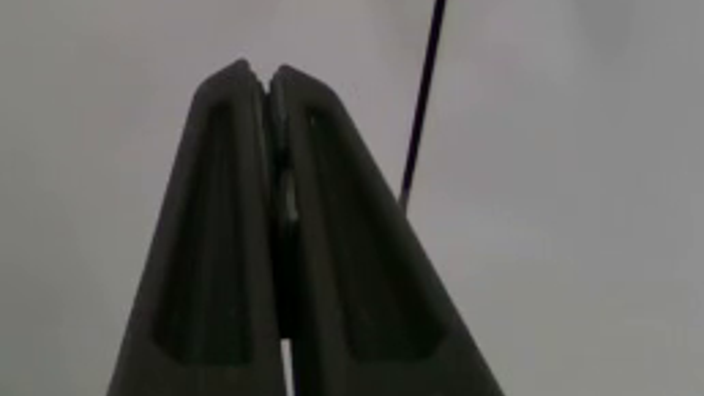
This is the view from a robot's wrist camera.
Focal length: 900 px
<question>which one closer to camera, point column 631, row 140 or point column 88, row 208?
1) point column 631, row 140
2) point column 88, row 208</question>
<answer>1) point column 631, row 140</answer>
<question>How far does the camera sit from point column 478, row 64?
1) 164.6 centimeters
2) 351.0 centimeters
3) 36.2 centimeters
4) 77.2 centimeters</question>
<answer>3) 36.2 centimeters</answer>
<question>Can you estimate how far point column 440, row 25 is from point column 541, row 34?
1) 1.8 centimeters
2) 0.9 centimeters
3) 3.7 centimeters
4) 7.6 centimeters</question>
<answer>3) 3.7 centimeters</answer>
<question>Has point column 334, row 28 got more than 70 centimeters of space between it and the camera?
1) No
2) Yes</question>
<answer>1) No</answer>
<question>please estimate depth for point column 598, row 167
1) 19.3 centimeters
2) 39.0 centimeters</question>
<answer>2) 39.0 centimeters</answer>
